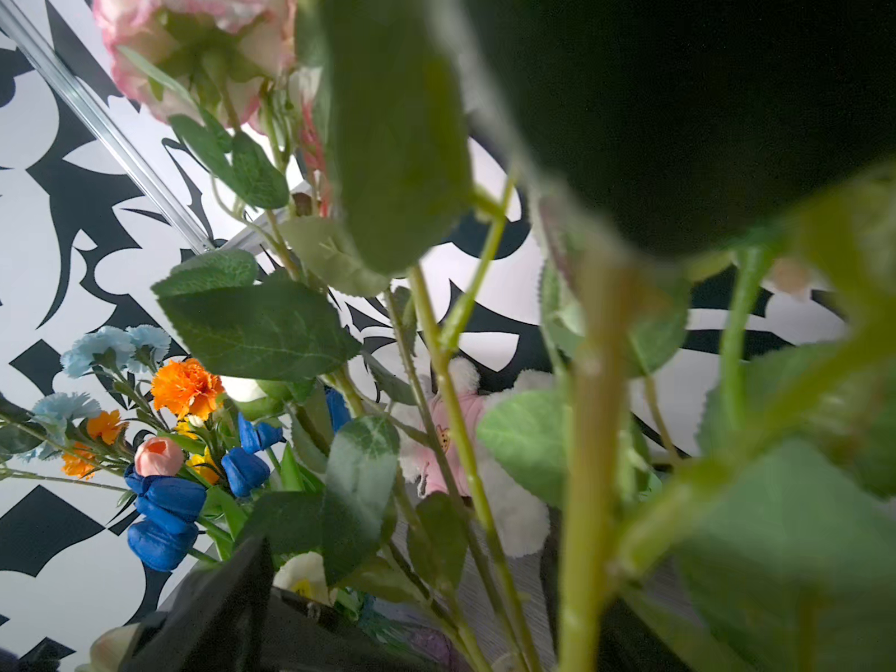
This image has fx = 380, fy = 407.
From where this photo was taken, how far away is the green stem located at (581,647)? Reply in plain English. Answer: Relative to the camera, the green stem located at (581,647) sits at a depth of 6.9 cm.
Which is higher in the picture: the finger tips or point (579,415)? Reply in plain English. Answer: Point (579,415) is higher in the picture.
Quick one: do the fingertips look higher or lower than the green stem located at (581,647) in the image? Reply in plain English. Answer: In the image, the fingertips appear higher than the green stem located at (581,647).
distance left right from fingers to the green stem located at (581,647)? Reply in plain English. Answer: I need to move sideways to line up with the green stem located at (581,647), and the move is 2.9 cm right.
